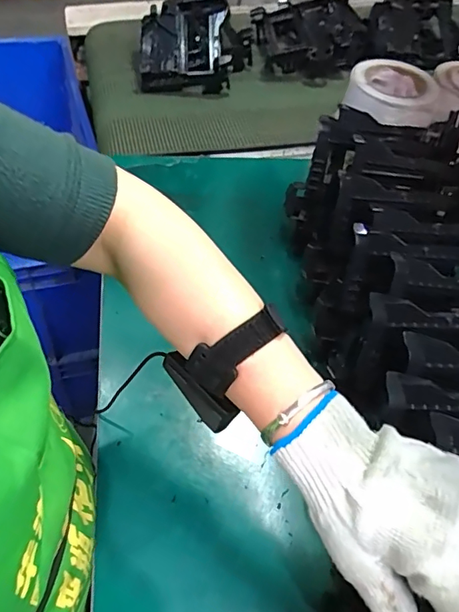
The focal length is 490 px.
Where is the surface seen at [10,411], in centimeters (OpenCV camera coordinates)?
(-11.2, 5.4, 24.2)

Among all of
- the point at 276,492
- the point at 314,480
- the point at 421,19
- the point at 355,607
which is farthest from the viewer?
the point at 421,19

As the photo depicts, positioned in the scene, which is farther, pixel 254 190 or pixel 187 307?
pixel 254 190

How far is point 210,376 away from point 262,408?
43mm

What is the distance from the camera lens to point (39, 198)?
28.7cm

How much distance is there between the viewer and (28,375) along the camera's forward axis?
25.3 centimetres

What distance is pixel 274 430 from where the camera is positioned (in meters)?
0.316

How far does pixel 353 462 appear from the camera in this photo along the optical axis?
0.988 ft

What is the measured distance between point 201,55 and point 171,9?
3.83 inches

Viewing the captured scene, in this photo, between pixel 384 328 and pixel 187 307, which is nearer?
pixel 187 307

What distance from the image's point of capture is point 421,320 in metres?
0.447

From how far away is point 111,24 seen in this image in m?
1.071

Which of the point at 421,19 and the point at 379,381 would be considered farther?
the point at 421,19

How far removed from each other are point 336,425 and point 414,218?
31.9cm

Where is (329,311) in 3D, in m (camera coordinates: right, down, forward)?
(0.103, 0.007, 0.514)

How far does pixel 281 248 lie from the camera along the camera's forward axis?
69.3 cm

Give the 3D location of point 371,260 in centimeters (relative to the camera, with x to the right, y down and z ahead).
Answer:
(14.0, -4.4, 49.4)

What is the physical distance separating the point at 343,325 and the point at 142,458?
0.245 meters

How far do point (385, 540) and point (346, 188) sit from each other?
0.378 metres

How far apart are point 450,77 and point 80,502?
27.69 inches

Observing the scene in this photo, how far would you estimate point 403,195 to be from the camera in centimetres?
56.3

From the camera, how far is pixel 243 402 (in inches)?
12.99

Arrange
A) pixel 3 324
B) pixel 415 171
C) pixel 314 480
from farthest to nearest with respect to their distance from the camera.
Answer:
1. pixel 415 171
2. pixel 314 480
3. pixel 3 324
